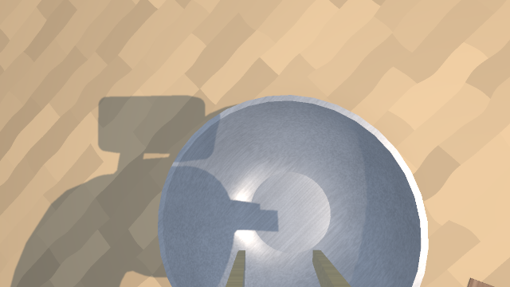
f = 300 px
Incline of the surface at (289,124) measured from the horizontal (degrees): 59
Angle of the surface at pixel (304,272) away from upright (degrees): 52
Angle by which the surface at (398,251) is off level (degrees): 69
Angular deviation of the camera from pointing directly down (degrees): 12
